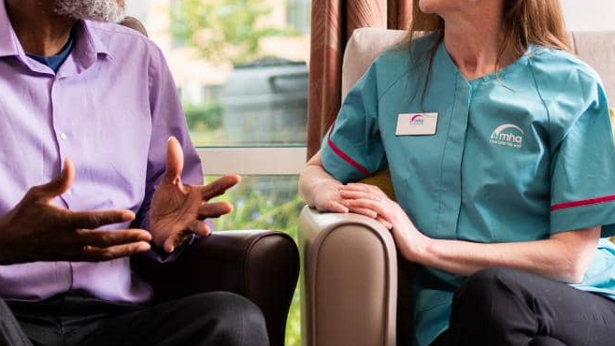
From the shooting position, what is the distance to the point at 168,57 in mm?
3053

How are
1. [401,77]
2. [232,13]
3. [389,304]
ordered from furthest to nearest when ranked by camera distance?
[232,13] → [401,77] → [389,304]

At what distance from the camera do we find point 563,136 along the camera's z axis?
6.85 ft

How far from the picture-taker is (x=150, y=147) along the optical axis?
7.37 ft

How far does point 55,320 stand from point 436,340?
0.62 meters

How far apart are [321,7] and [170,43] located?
0.50 meters

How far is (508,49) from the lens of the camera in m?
2.22

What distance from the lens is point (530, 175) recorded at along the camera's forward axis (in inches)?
82.4

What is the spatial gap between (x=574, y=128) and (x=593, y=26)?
2.81ft

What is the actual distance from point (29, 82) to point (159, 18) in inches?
39.3

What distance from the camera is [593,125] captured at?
6.93 feet

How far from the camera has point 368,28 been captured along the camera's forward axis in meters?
2.57

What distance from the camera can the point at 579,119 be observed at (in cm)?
211

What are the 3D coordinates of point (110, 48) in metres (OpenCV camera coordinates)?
(-0.36, -0.23, 2.21)

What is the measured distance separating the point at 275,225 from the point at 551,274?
3.84 feet

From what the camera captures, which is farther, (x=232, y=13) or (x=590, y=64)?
(x=232, y=13)

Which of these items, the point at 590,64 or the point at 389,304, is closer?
the point at 389,304

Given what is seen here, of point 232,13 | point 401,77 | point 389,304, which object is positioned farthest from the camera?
point 232,13

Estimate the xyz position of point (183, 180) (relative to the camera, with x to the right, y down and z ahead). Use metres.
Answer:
(-0.23, 0.01, 2.21)

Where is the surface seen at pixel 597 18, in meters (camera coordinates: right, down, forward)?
(0.68, -0.37, 2.88)

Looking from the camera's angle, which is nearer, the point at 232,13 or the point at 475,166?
the point at 475,166

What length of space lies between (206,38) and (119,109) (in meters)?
0.93

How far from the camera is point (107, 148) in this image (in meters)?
2.13
